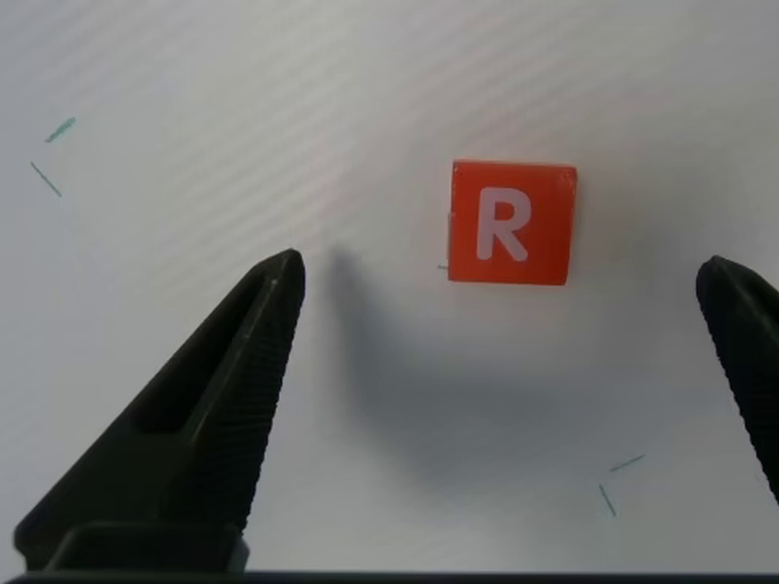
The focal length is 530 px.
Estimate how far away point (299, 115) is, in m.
0.133
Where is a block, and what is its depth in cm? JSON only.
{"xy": [510, 227], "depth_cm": 12.6}
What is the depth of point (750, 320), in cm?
10.0
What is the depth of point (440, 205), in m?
0.139
